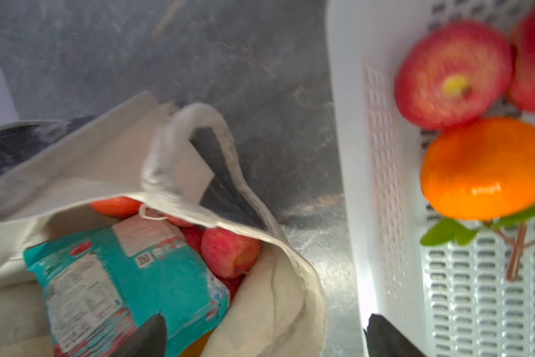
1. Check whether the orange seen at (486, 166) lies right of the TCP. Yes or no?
yes
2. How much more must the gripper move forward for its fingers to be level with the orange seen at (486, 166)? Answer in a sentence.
Along the gripper's pointing direction, the orange seen at (486, 166) lies ahead of the fingertips by 57 millimetres.
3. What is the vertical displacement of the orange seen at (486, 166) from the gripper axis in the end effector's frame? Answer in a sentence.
In the end effector frame, the vertical misalignment between the approach axis and the orange seen at (486, 166) is 45 millimetres up.
